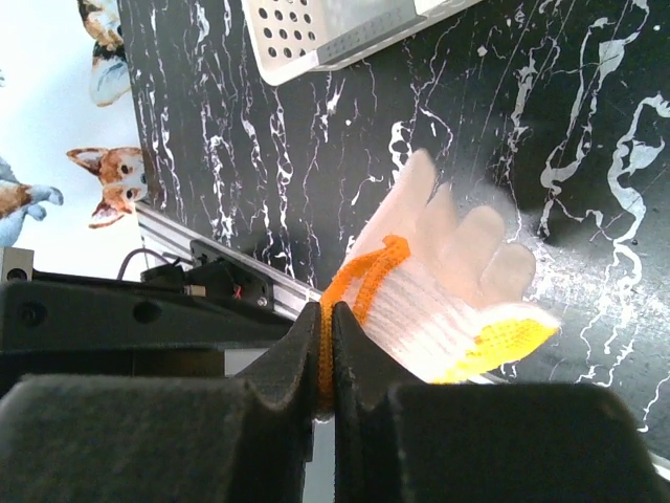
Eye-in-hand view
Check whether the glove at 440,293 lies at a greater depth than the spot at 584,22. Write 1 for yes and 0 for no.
0
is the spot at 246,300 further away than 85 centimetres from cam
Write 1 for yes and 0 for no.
0
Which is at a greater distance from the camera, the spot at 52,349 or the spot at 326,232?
the spot at 326,232
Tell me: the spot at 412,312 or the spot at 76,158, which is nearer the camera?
the spot at 412,312
